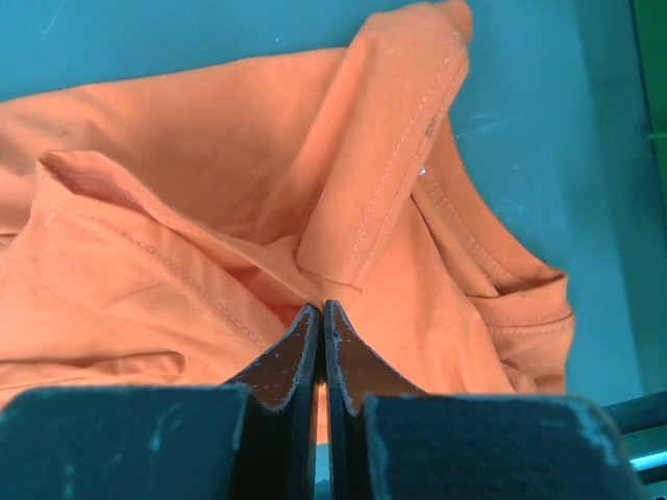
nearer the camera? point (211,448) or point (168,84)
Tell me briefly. The nearer to the camera, of point (211,448) and point (168,84), is point (211,448).
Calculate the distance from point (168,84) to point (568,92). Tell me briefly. The distance separating point (168,84) and point (568,92) is roughly 20.3 cm.
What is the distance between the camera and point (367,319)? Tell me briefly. Along the camera's viewing axis, point (367,319) is 22.5 cm out.
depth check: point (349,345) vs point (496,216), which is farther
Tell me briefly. When point (349,345) and point (496,216) are compared by camera distance, the farther is point (496,216).
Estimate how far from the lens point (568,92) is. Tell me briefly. The camera is separated from point (568,92) by 20.5 cm.
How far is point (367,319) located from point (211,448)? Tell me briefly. The vector from point (367,319) to point (211,448) has a length of 19.8 cm.
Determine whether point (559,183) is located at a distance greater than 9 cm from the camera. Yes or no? yes
